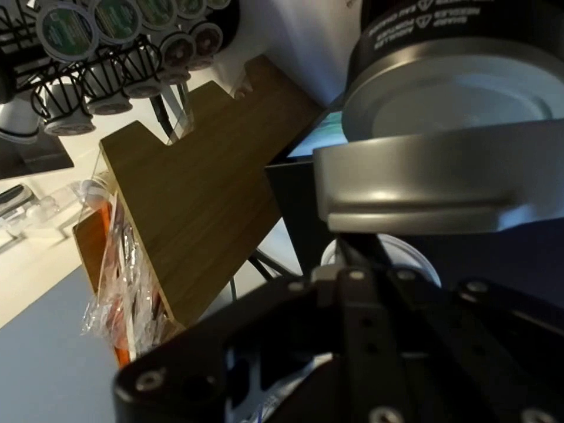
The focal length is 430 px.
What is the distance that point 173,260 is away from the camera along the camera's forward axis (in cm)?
37.4

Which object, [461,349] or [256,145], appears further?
[256,145]

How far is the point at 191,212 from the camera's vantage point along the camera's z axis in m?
0.411

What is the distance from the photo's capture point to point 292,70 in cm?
63.0

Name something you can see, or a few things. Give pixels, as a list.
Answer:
- handle [459,182]

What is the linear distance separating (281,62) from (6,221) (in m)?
0.914

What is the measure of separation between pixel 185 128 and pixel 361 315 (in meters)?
0.406

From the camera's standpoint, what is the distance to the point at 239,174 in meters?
0.472

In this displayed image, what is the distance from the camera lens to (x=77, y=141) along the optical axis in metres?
0.986

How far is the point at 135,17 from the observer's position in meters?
0.436

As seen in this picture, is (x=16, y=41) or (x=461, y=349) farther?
(x=16, y=41)

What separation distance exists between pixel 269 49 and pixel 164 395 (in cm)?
60.9

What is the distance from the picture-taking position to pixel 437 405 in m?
0.082

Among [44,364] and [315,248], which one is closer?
[315,248]

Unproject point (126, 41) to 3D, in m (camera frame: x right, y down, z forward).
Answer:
(-0.156, -0.171, 0.432)

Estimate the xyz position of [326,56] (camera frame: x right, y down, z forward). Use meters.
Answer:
(0.061, -0.214, 0.597)

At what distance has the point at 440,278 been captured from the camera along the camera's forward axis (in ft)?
1.002

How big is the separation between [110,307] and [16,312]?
16.69 inches
